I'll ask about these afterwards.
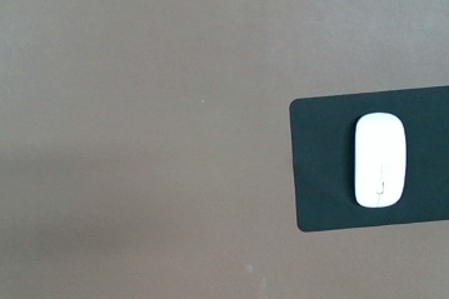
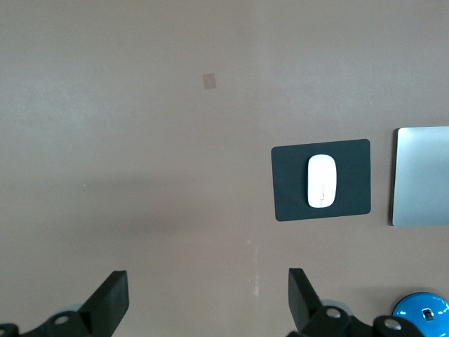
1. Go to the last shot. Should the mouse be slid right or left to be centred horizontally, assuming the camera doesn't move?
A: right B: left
B
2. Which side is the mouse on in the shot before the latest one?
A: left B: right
B
